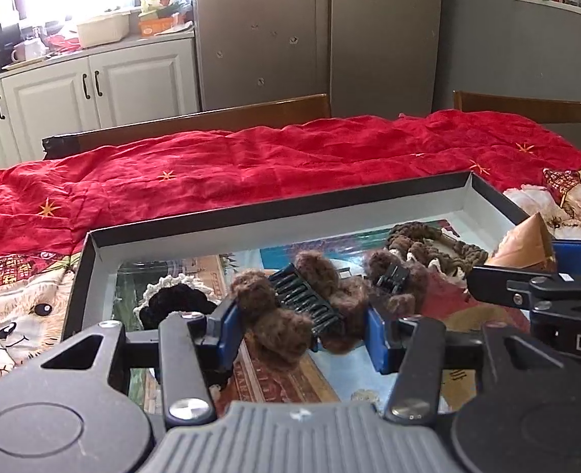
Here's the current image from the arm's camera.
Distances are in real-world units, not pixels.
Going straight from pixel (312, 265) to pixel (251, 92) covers 1185 millimeters.
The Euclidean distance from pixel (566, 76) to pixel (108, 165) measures 1173 millimeters.
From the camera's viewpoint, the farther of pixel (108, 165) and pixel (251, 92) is pixel (251, 92).
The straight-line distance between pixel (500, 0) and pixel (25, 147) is 2029 millimeters.
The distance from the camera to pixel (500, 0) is 965 millimeters.
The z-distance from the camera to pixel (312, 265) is 151 millimeters.
